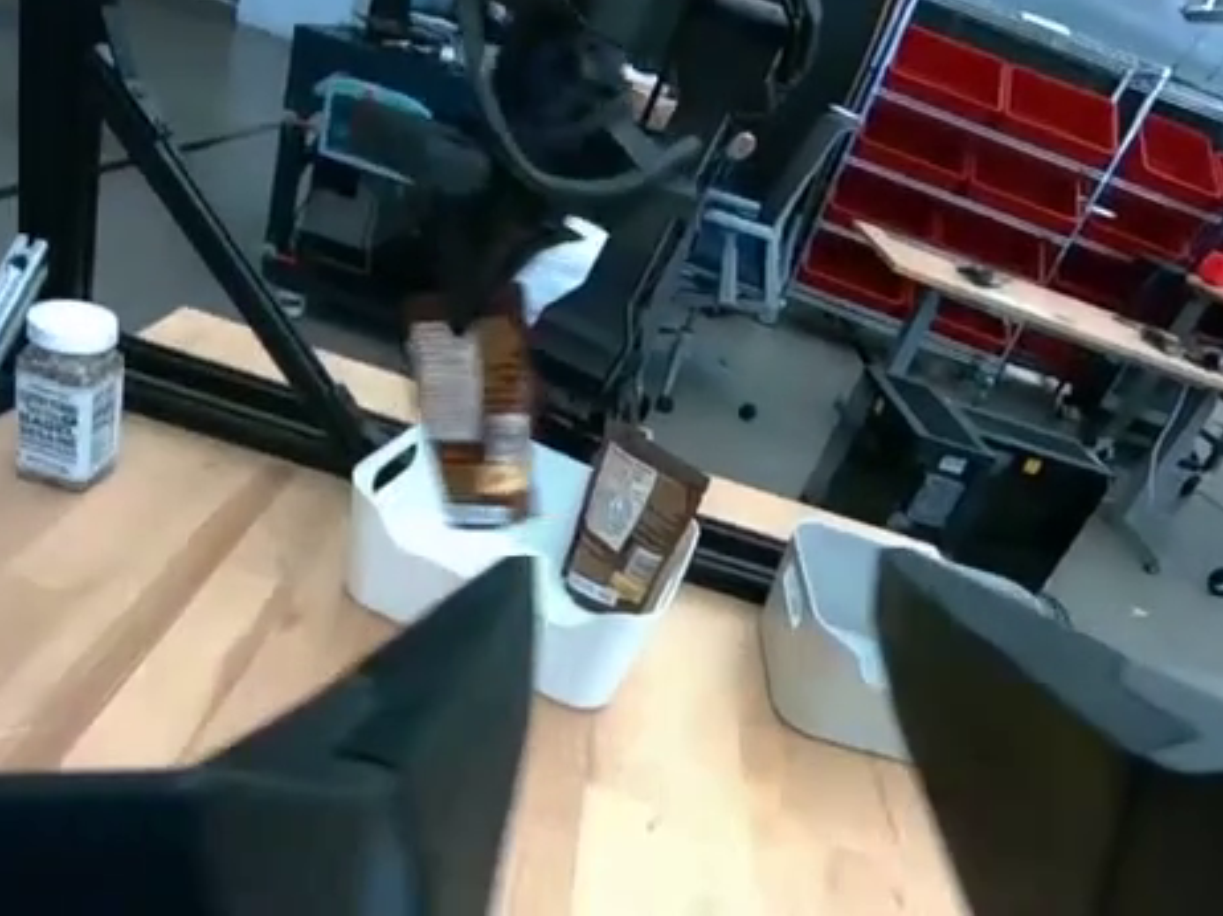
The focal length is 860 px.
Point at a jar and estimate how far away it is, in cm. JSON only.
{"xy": [67, 361], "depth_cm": 47.6}
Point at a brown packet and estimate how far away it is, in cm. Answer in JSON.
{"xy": [644, 483], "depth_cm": 54.6}
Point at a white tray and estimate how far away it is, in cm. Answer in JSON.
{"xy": [414, 557], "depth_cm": 46.5}
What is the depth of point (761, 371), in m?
3.940
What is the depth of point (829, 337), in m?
4.710
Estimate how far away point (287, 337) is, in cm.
57.5
